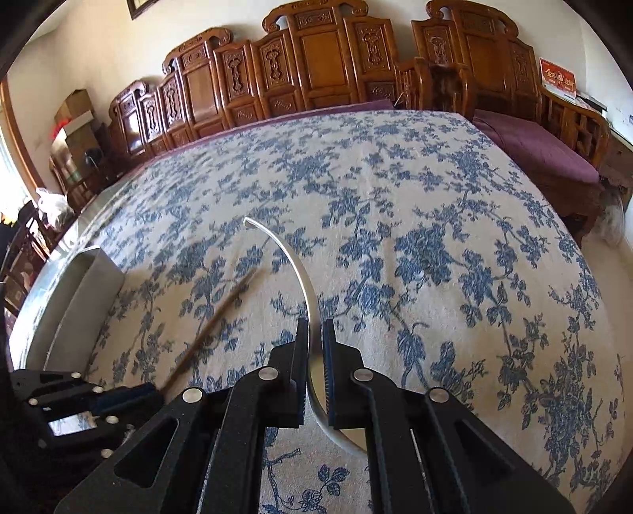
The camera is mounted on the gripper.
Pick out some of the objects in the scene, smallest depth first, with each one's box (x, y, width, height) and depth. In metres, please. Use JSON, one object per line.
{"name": "brown wooden stick", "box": [159, 268, 97, 127], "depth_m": 0.158}
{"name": "wooden chair", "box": [396, 57, 81, 64], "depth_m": 0.441}

